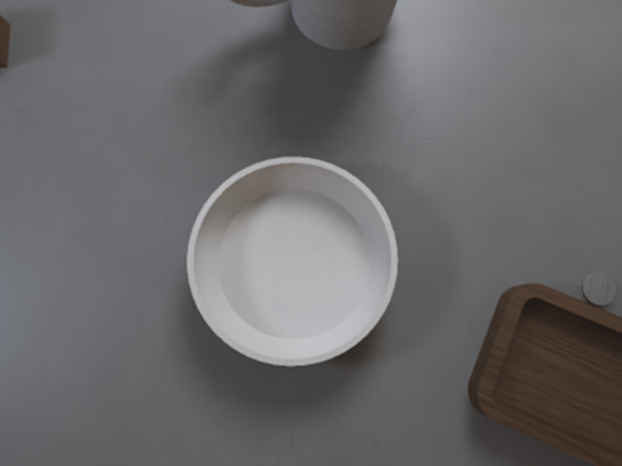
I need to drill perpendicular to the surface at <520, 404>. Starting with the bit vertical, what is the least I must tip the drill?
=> About 0°.
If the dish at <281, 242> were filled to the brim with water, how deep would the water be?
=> About 2 centimeters.
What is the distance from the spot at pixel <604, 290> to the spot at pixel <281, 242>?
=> About 20 centimeters.
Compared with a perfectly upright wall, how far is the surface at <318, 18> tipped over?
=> About 4°.
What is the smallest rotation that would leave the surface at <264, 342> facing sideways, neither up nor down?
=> About 31°.
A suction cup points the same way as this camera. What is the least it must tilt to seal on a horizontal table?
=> About 10°.
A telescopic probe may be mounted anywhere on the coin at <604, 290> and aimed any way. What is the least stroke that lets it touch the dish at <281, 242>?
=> About 12 centimeters.
